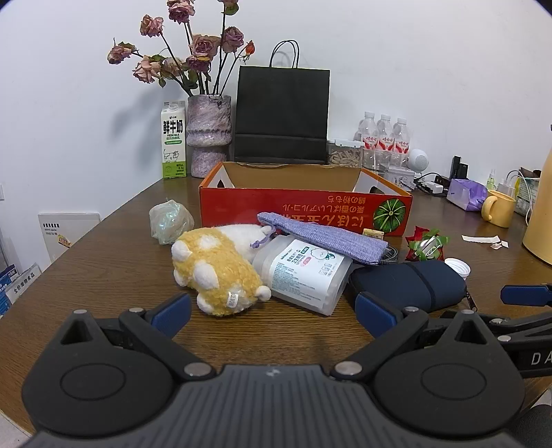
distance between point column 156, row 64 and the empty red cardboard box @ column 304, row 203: 52.4cm
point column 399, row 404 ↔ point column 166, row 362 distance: 6.1cm
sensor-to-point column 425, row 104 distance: 72.9cm
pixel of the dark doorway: Not in view
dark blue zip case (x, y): column 407, row 283
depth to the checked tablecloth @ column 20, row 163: Not in view
